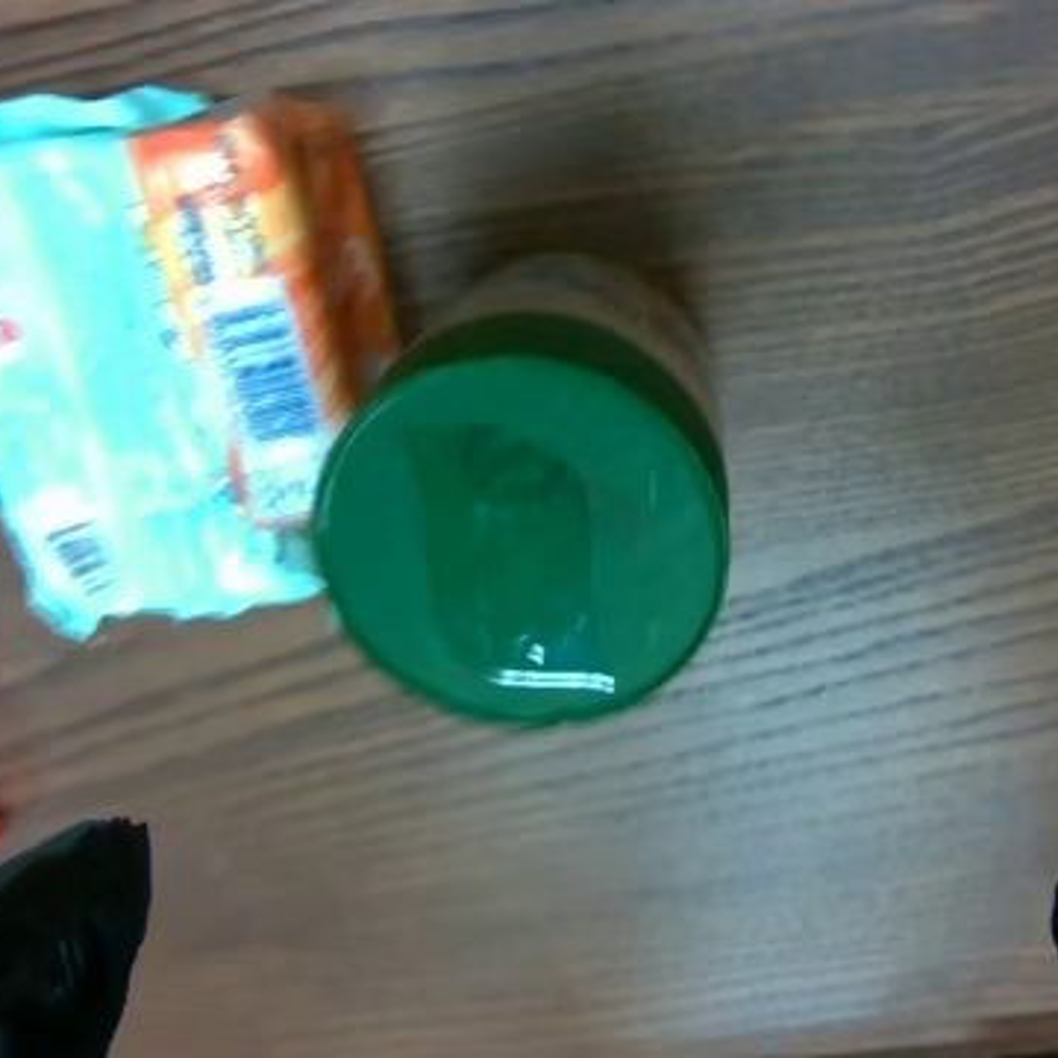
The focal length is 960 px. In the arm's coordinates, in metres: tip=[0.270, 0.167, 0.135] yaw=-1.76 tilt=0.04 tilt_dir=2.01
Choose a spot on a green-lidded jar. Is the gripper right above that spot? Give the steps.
Green-lidded jar: pixel (518, 512)
Where the gripper would land: (618, 592)
Offset right in the image ≈ -0.015 m
Offset up in the image ≈ 0.012 m
Image right, in the arm's axes = (cos(yaw), sin(yaw)) = (cos(-1.76), sin(-1.76)) = (-0.188, -0.982)
Image up, in the arm's axes = (-sin(yaw), cos(yaw)) = (0.982, -0.188)
Move = offset right × image right + offset up × image up = -0.015 × (-0.188, -0.982) + 0.012 × (0.982, -0.188) = (0.015, 0.012) m
Target = tip + move = (0.270, 0.167) + (0.015, 0.012) = (0.285, 0.179) m
Distance to move = √(0.015² + 0.012²) = 0.019 m
Lined up (within 0.02 m)? 0.019 < 0.02, so yes
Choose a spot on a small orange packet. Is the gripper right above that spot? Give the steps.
Small orange packet: pixel (257, 204)
Where the gripper would land: (618, 592)
Offset right in the image ≈ -0.062 m
Offset up in the image ≈ 0.051 m
Image right, in the arm's axes = (cos(yaw), sin(yaw)) = (cos(-1.76), sin(-1.76)) = (-0.188, -0.982)
Image up, in the arm's axes = (-sin(yaw), cos(yaw)) = (0.982, -0.188)
Move = offset right × image right + offset up × image up = -0.062 × (-0.188, -0.982) + 0.051 × (0.982, -0.188) = (0.062, 0.051) m
Target = tip + move = (0.270, 0.167) + (0.062, 0.051) = (0.332, 0.218) m
Distance to move = √(0.062² + 0.051²) = 0.080 m
Lined up (within 0.02 m)? 0.080 ≥ 0.02, so no
